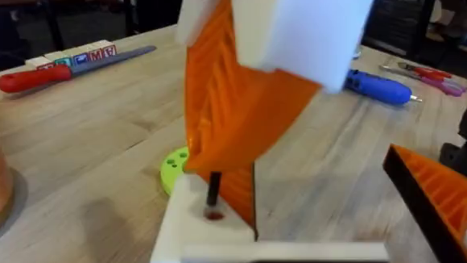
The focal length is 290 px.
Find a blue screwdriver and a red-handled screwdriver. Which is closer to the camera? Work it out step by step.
Blue screwdriver: at (379, 85), depth ~ 59.7 cm
Red-handled screwdriver: at (37, 77), depth ~ 47.7 cm
Comparison: 47.7 < 59.7
Closer to the camera: red-handled screwdriver
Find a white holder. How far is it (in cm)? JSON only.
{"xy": [186, 231], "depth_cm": 11.8}
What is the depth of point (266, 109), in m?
0.106
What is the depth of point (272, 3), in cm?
8.6
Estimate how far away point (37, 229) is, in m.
0.297
